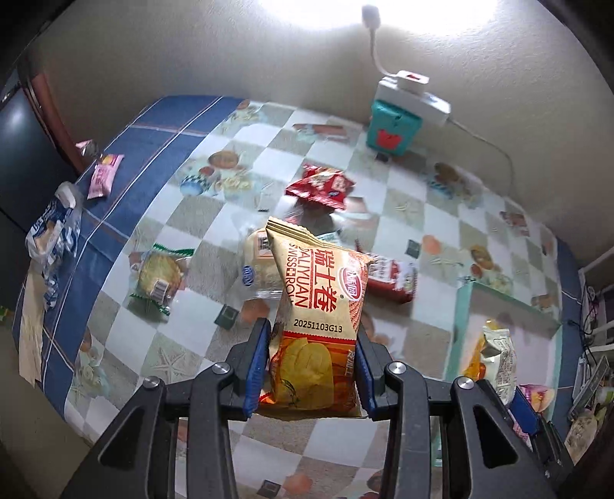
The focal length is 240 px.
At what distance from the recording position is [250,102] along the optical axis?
391 mm

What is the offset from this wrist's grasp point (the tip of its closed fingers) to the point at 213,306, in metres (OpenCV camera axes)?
(-0.100, 0.012, 0.108)

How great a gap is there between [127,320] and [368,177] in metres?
0.383

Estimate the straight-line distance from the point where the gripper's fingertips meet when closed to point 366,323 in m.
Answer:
0.136

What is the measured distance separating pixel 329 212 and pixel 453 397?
0.860 ft

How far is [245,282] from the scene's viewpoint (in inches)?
8.47

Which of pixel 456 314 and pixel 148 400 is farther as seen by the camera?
pixel 456 314

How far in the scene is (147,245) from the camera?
25.9cm

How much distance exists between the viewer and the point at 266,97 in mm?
390

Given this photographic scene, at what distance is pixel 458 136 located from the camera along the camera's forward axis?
0.322m

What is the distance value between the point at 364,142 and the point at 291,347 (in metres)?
0.385

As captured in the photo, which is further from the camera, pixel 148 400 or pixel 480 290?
pixel 480 290

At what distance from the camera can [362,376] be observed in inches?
3.24

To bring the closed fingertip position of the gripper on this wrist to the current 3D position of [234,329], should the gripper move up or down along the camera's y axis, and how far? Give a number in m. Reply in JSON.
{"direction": "down", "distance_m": 0.033}

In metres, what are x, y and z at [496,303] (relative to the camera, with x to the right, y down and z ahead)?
(0.274, 0.056, 0.253)

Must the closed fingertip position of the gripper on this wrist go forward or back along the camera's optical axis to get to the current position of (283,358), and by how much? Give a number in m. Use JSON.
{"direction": "back", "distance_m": 0.041}

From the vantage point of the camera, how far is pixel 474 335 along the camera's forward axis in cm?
24.2

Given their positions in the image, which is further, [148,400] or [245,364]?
[245,364]

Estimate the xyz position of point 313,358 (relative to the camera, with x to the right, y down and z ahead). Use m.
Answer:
(0.003, 0.038, 0.091)

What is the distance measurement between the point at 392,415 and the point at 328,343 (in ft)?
0.130

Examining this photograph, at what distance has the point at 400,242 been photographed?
11.33 inches

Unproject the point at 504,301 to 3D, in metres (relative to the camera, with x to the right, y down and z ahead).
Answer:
(0.286, 0.055, 0.248)

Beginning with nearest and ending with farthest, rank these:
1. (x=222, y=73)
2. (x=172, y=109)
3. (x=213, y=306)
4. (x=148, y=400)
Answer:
(x=148, y=400)
(x=213, y=306)
(x=222, y=73)
(x=172, y=109)

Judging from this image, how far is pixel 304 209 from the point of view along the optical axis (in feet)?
0.971

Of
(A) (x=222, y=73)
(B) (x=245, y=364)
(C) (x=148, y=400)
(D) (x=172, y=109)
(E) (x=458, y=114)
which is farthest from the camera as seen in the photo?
(D) (x=172, y=109)

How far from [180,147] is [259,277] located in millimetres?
301

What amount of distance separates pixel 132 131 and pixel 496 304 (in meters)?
0.763
